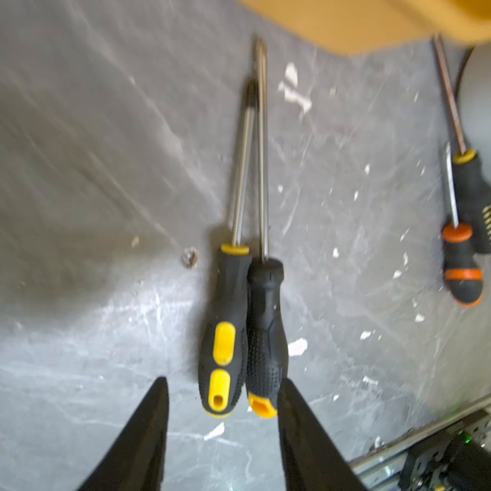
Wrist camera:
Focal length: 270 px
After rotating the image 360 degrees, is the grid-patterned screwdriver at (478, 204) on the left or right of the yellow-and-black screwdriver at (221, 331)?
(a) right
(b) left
a
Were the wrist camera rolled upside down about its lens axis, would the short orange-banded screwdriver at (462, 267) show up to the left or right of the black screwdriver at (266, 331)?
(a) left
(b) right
a
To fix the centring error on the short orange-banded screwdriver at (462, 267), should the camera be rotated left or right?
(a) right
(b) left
a
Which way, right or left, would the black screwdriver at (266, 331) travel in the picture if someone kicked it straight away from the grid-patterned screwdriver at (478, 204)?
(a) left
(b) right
a
